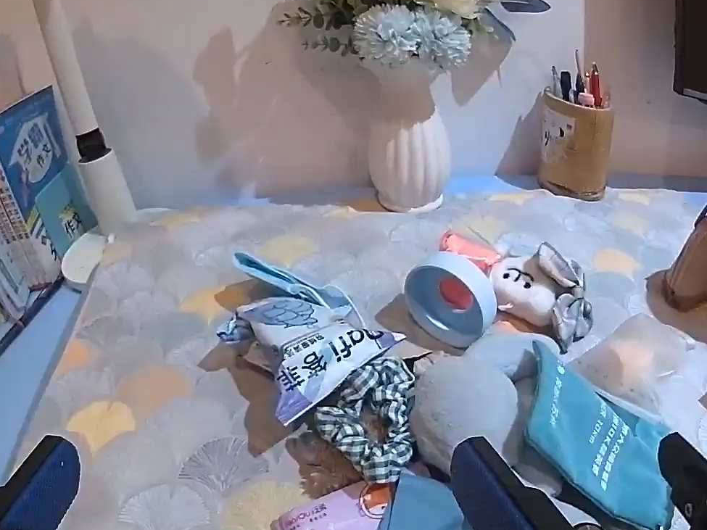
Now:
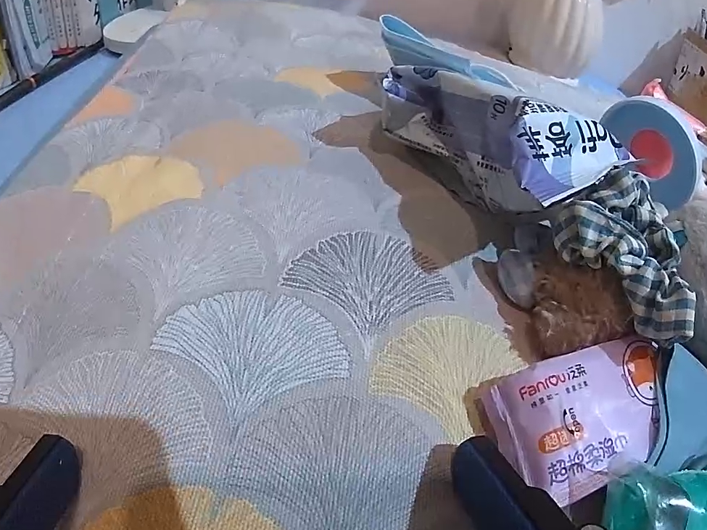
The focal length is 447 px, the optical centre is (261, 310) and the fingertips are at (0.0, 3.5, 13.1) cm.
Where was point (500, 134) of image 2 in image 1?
[276, 371]
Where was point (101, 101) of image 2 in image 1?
[70, 352]
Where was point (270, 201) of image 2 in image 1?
[171, 426]
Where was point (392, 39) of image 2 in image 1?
[244, 270]
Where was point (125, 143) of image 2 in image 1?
[89, 391]
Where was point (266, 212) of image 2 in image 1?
[170, 434]
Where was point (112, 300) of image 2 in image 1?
[98, 496]
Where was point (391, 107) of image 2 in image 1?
[236, 342]
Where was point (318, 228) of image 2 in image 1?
[197, 439]
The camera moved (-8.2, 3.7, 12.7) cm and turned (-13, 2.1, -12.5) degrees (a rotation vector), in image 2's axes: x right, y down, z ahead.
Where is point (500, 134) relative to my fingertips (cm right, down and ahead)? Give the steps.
Same point in image 1: (276, 371)
Lens distortion: too large to triangulate
Estimated depth ~ 12.6 cm
Right of the camera ~ 8.0 cm
Down from the camera ~ -5.9 cm
From the fingertips = (right, down, depth) - fingertips = (8.0, -5.9, 12.6) - (0.0, 3.5, 13.1) = (8.0, -9.4, -0.5) cm
Is that point where the fingertips would close? no
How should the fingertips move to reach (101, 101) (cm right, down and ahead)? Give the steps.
Same point in image 1: (70, 352)
Lens distortion: too large to triangulate
Estimated depth ~ 22.0 cm
Right of the camera ~ -9.0 cm
Down from the camera ~ -11.8 cm
From the fingertips = (right, down, depth) - fingertips = (-9.0, -11.8, 22.0) - (0.0, 3.5, 13.1) = (-9.0, -15.3, 8.9) cm
Is that point where the fingertips would close? no
